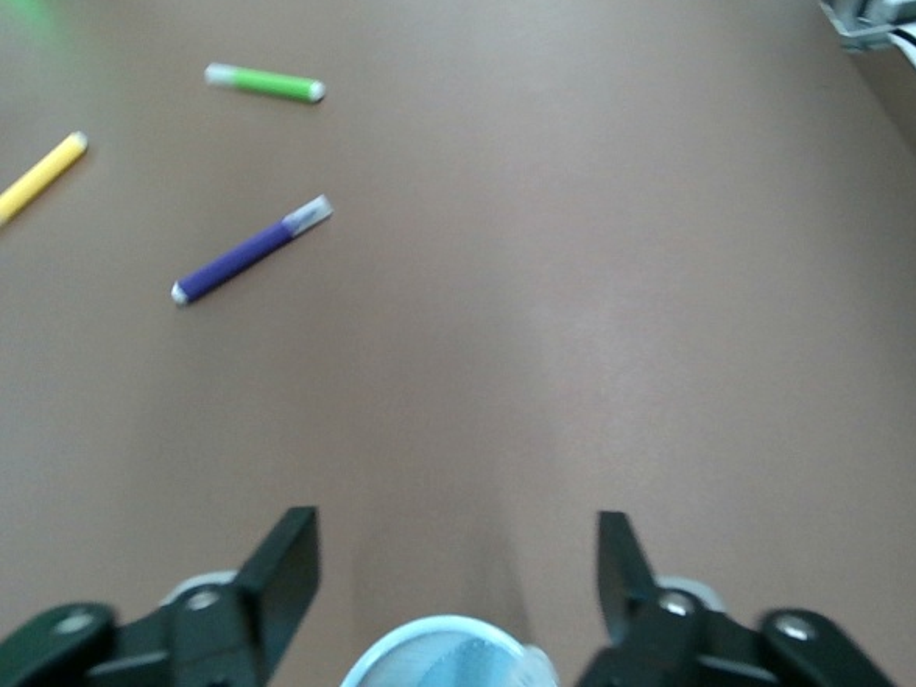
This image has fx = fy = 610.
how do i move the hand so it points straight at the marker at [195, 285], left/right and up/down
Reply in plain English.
You'd go 0.21 meters left and 0.05 meters up.
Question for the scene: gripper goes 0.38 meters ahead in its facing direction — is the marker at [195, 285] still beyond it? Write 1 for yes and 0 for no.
0
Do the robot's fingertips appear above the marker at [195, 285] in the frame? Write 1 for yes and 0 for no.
0.
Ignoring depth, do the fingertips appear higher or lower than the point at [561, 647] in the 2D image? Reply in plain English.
The fingertips are higher in the 2D image.
